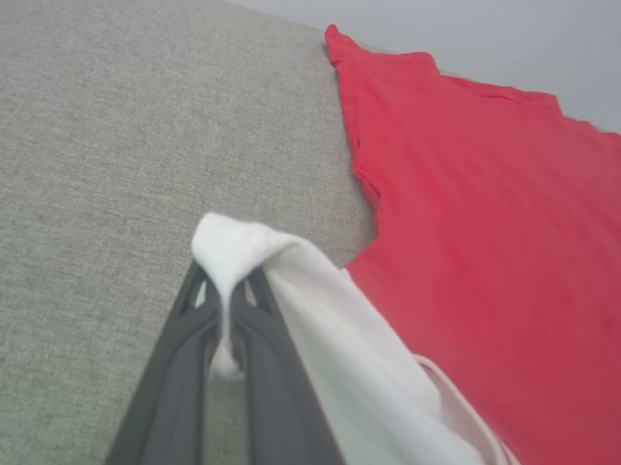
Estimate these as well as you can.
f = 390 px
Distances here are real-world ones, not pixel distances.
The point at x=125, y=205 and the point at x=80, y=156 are 3.8 centimetres apart.
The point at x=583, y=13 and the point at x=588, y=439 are 63.1 centimetres apart.
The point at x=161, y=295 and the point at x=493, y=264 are 18.0 centimetres apart.
